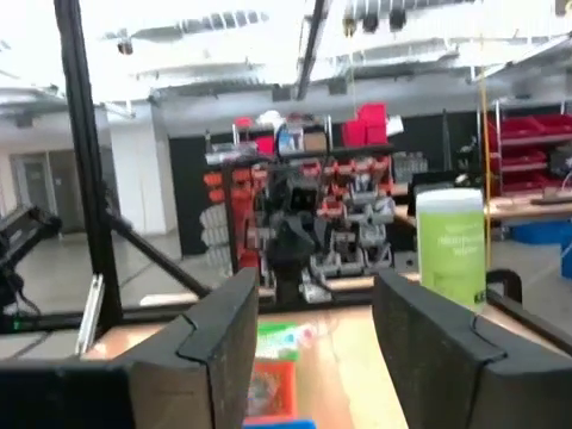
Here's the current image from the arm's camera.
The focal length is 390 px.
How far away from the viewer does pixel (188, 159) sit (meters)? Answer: Approximately 4.427 meters.
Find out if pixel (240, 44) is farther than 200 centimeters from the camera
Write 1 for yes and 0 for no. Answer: 1
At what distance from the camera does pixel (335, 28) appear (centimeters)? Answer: About 413.1 centimeters from the camera.
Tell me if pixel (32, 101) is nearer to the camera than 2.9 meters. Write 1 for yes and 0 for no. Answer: 0
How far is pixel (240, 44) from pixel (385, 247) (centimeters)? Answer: Looks like 305.0 centimeters.
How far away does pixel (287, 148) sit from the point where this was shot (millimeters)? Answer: It's roughly 2502 millimeters from the lens.
